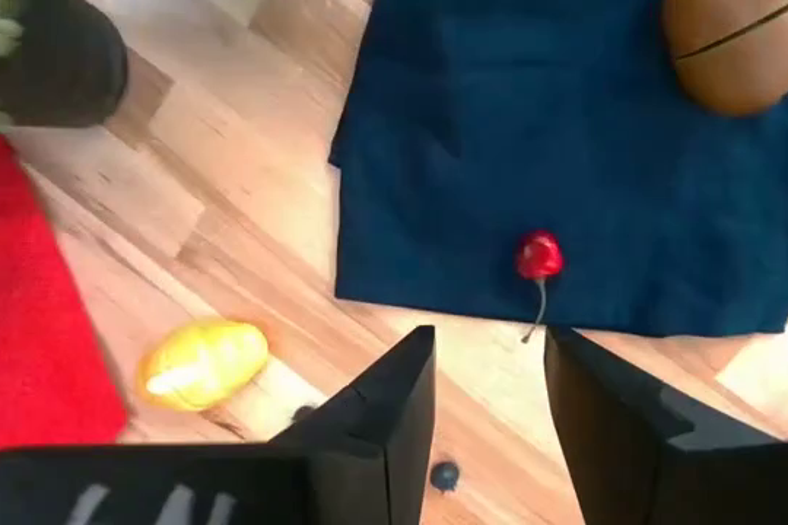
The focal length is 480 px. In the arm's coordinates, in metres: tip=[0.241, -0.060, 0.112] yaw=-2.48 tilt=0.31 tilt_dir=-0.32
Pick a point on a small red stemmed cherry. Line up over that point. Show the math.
Small red stemmed cherry: at (540, 261)
Where the gripper would land: (517, 276)
Error right in the picture ≈ 0.011 m
Error up in the picture ≈ 0.009 m
Picture right, in the arm's axes = (cos(yaw), sin(yaw)) = (cos(-2.48), sin(-2.48)) = (-0.789, -0.614)
Picture up, in the arm's axes = (-sin(yaw), cos(yaw)) = (0.614, -0.789)
Move = error right * picture right + error up * picture up = 0.011 * (-0.789, -0.614) + 0.009 * (0.614, -0.789) = (-0.003, -0.014) m
New position = tip + move = (0.241, -0.060) + (-0.003, -0.014) = (0.238, -0.074) m
Distance to move = sqrt((-0.003)^2 + (-0.014)^2) = 0.014 m
Lined up to begin with (within 0.02 m)? 0.014 < 0.02, so yes
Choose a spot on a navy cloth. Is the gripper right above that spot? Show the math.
Navy cloth: at (524, 126)
Where the gripper would land: (517, 276)
Error right in the picture ≈ 0.002 m
Error up in the picture ≈ 0.069 m
Picture right, in the arm's axes = (cos(yaw), sin(yaw)) = (cos(-2.48), sin(-2.48)) = (-0.789, -0.614)
Picture up, in the arm's axes = (-sin(yaw), cos(yaw)) = (0.614, -0.789)
Move = error right * picture right + error up * picture up = 0.002 * (-0.789, -0.614) + 0.069 * (0.614, -0.789) = (0.041, -0.056) m
New position = tip + move = (0.241, -0.060) + (0.041, -0.056) = (0.282, -0.116) m
Distance to move = sqrt(0.041^2 + (-0.056)^2) = 0.069 m
Lined up (within 0.02 m)? 0.069 >= 0.02, so no
